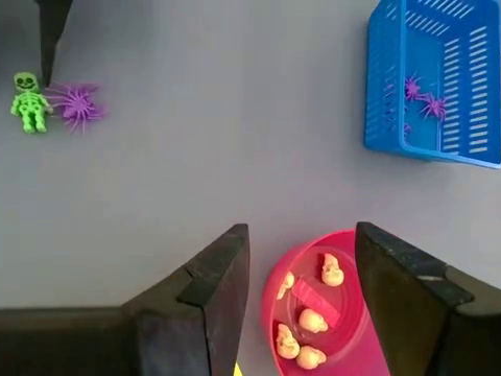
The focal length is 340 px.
In the wrist camera image, what side-to-side and up-down translation aligns the tool tip with the skeleton at (28, 100)? Roughly is fine. Don't use digits.
Left: fifteen centimetres and up: three centimetres
The pink bowl at (328, 314), left of the hand or right of it?
Right
As viewed from the wrist camera, by how much is the spider at (77, 104) above or below the gripper's line? Roughly is fine. Don't use digits.
Up: three centimetres
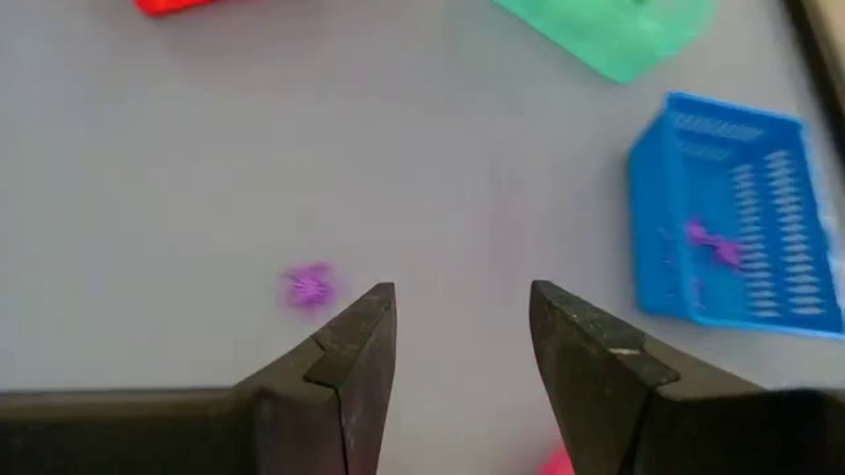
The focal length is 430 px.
The blue tray at (740, 226), left of the hand or right of it?
Right
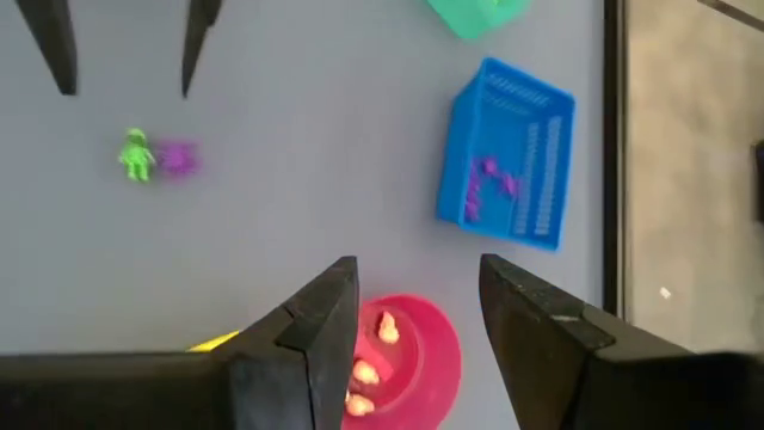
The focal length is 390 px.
The blue tray at (507, 157), left of the hand or right of it?
Right
